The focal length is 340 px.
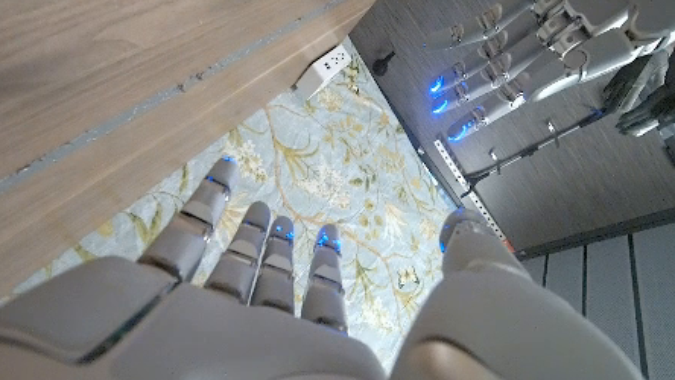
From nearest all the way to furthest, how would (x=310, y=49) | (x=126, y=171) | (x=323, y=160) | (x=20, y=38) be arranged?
(x=20, y=38)
(x=126, y=171)
(x=310, y=49)
(x=323, y=160)

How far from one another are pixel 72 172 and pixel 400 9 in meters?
1.95

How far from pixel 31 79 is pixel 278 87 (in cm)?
52.8

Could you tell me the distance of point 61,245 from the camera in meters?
0.38

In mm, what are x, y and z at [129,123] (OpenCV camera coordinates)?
(-181, -53, 287)

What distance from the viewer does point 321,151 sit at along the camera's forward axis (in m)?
0.80

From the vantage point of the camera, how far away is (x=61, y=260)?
1.327ft

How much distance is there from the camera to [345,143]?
0.86 metres

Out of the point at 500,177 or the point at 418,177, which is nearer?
the point at 418,177

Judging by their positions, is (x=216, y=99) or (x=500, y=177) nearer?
(x=216, y=99)

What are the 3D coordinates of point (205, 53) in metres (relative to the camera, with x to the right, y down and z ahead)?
(-0.117, -0.109, 0.302)

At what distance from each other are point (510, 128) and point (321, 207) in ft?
5.37

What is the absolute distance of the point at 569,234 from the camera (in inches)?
85.70

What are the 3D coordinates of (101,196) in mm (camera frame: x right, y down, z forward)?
(-272, 7, 367)

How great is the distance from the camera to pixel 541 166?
2.04m

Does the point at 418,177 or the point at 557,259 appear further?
the point at 557,259

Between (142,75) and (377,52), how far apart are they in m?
1.94

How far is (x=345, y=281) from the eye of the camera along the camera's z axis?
709 millimetres

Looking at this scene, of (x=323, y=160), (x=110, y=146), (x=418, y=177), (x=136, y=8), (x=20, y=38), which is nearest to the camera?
(x=20, y=38)

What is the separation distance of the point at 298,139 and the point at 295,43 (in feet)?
0.84

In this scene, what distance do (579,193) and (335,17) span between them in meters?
2.01

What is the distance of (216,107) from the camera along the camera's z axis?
0.45 meters

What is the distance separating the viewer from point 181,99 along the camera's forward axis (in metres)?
0.34
